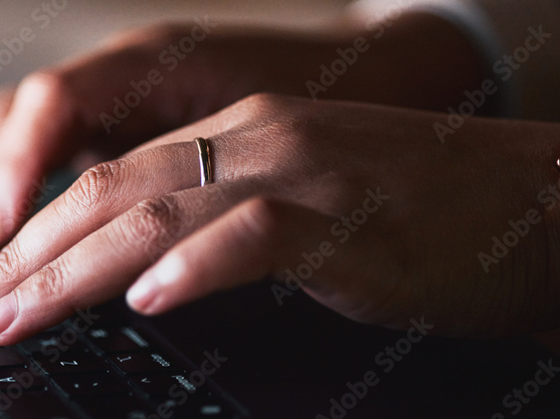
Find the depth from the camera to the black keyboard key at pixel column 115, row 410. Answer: Depth: 0.279m.
